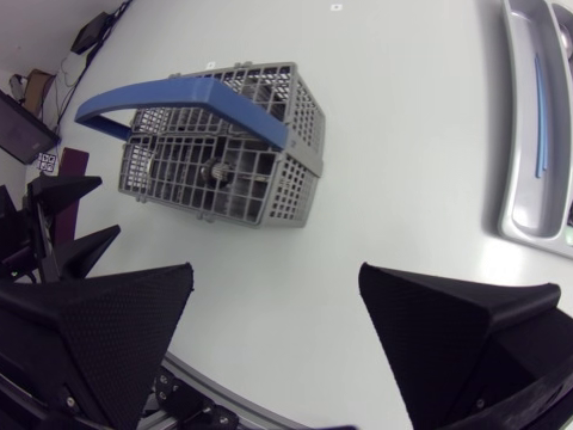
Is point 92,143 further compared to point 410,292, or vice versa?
point 92,143

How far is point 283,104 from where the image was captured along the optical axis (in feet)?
0.71

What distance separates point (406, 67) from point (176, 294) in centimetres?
34.7

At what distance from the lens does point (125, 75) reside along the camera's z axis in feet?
1.73

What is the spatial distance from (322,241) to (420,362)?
0.25m

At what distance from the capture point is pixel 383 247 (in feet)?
0.94

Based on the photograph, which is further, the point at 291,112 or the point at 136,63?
the point at 136,63

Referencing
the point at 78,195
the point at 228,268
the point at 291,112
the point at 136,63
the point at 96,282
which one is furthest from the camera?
the point at 136,63

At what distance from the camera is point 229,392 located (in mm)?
342

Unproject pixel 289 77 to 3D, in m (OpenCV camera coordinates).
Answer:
(0.003, -0.119, 0.214)

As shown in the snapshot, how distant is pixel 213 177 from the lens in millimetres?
229

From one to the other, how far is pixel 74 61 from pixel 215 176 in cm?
119.5

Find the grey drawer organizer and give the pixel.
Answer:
(517,179)

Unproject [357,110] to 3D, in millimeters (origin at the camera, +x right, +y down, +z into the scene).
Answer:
(88, -127, 307)

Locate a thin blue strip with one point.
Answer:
[542, 114]

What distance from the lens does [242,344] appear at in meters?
0.34

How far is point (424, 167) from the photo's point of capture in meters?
0.27

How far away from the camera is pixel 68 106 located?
69.6 centimetres

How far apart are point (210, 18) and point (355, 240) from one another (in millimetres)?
497
